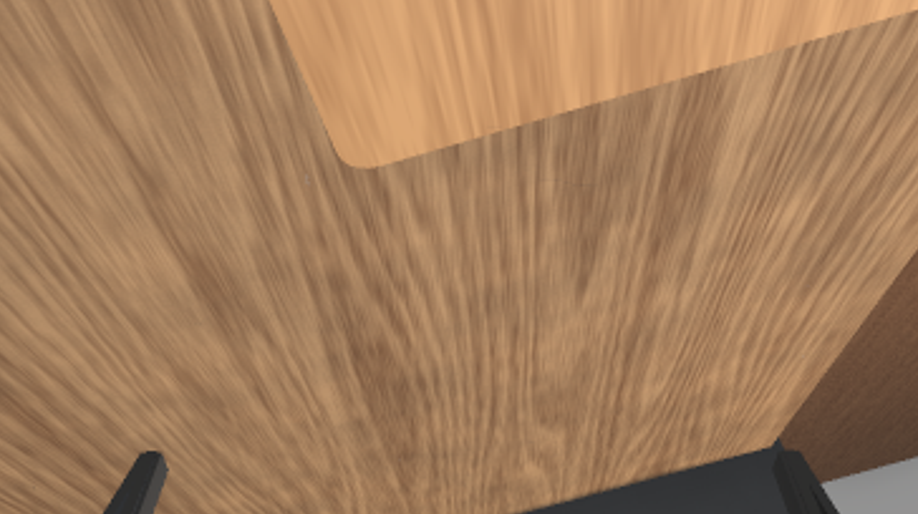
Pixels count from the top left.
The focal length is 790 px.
Input: Where is the spot at (616,326) left-right relative to the gripper fingers, and how far? Use a full sentence.
Output: In the left-right direction, the spot at (616,326) is displaced from the claw by 88 millimeters right.
Input: In the direction the gripper is pointing, how far off is the spot at (616,326)? Use a full sentence.
Output: The gripper's remaining advance to be level with the spot at (616,326) is 258 millimeters.
